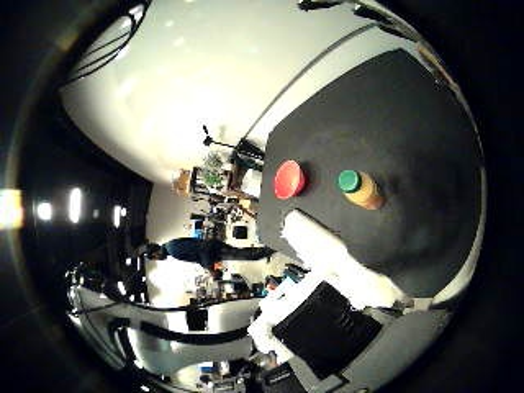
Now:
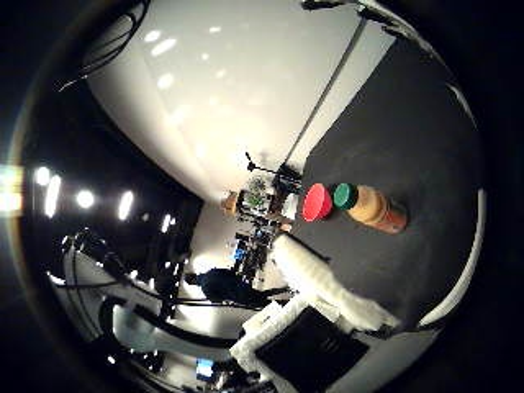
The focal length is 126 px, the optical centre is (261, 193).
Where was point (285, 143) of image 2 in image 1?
[248, 117]
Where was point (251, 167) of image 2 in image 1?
[208, 142]
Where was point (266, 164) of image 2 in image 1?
[224, 138]
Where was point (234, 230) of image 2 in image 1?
[190, 210]
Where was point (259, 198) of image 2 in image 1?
[217, 176]
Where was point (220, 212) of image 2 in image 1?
[172, 193]
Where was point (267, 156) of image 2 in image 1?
[226, 130]
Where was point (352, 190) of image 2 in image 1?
[359, 178]
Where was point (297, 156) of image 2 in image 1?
[258, 131]
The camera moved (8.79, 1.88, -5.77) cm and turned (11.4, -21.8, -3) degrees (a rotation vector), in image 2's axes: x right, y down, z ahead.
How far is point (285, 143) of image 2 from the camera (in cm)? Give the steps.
Same point in image 1: (248, 117)
Lens distortion: too large to triangulate
Depth ~ 108.0 cm
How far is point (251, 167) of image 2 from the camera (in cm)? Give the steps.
Same point in image 1: (208, 142)
Lens distortion: too large to triangulate
Depth ~ 141.3 cm
